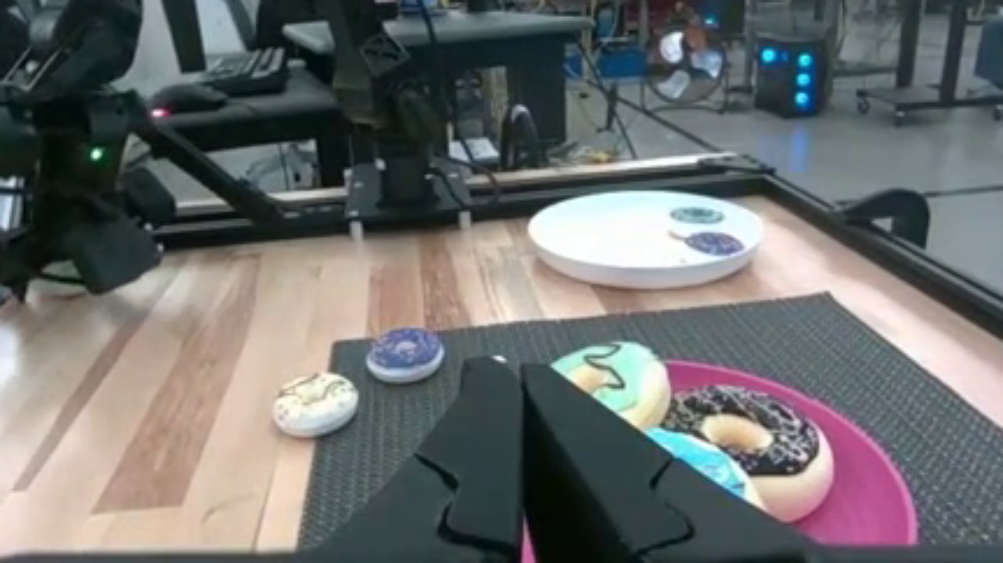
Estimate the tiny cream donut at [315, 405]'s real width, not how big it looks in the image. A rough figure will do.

5 cm

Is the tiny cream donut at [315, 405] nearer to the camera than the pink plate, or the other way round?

the pink plate

